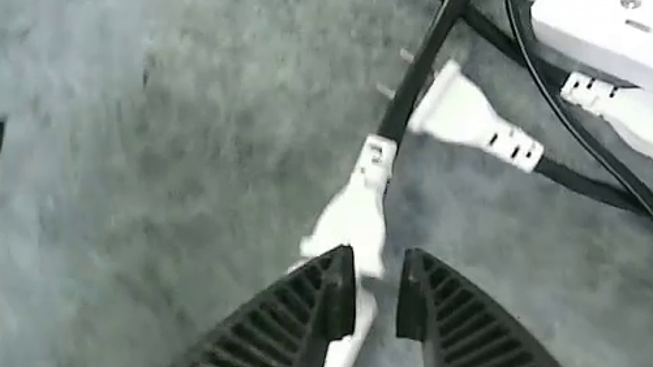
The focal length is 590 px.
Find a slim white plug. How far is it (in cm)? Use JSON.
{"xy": [454, 113], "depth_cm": 17.7}
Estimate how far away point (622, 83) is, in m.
0.182
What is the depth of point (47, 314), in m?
0.194
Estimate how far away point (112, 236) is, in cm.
19.4
